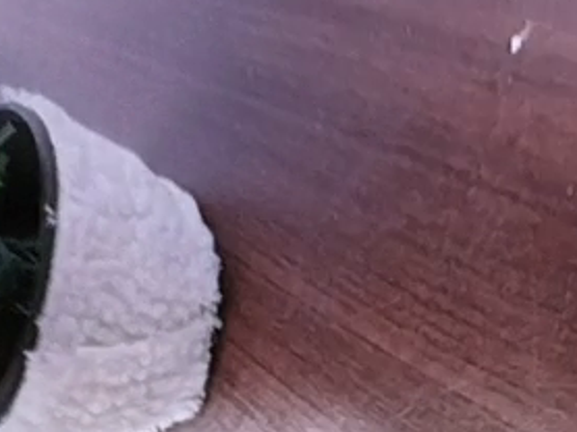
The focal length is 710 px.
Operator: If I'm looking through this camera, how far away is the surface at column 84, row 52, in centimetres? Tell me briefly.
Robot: Maybe 30.6 cm.
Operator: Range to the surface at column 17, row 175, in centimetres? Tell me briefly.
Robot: Estimated at 19.3 cm.
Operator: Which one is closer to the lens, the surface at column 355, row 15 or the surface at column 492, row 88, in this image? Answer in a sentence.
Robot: It looks like the surface at column 492, row 88 is nearer.
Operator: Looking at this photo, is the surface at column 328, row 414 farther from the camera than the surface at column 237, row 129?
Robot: no
